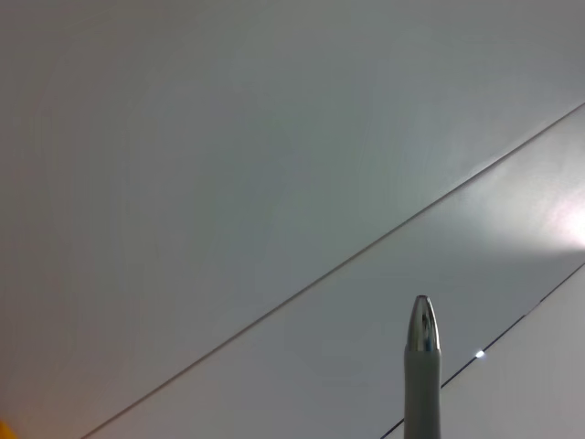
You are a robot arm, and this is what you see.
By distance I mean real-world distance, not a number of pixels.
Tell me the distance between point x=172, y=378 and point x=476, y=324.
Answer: Around 532 mm, point to point.
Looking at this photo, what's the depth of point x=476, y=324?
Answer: Estimated at 864 mm.
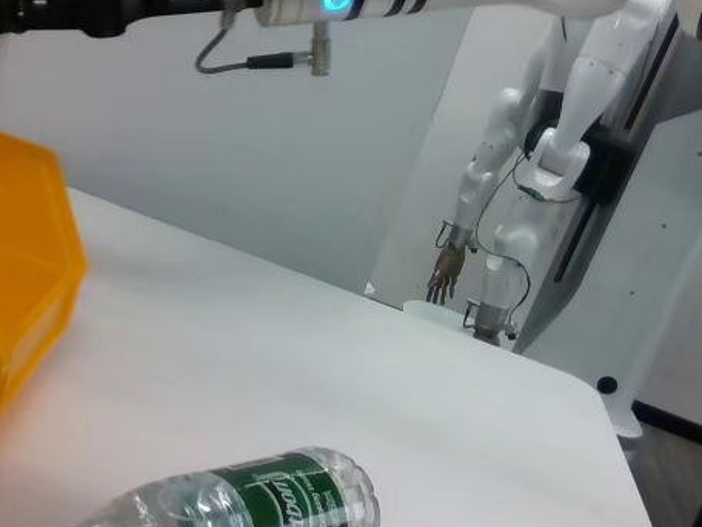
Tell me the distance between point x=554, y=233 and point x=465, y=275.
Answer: Around 412 mm, point to point.
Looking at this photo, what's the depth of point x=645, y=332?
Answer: Estimated at 1991 mm.
